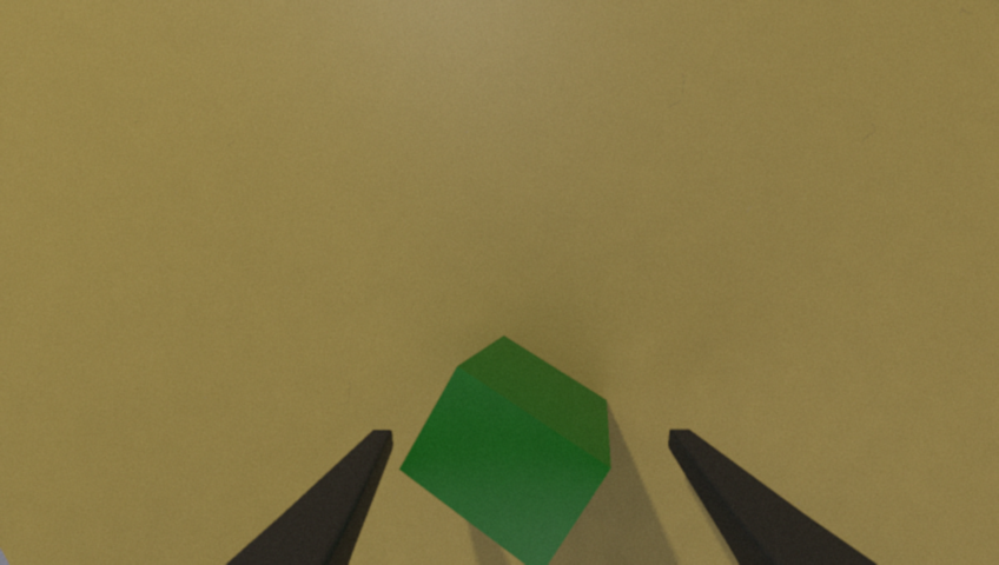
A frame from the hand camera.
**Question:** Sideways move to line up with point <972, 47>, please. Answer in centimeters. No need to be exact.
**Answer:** 14 centimeters to the right

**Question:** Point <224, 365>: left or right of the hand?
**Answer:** left

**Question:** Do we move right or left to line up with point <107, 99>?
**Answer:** left

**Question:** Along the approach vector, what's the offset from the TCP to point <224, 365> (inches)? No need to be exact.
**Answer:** 3 inches

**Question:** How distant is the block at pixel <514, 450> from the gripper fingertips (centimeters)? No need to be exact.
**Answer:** 3 centimeters

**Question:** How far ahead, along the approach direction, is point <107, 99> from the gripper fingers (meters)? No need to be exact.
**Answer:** 0.11 meters

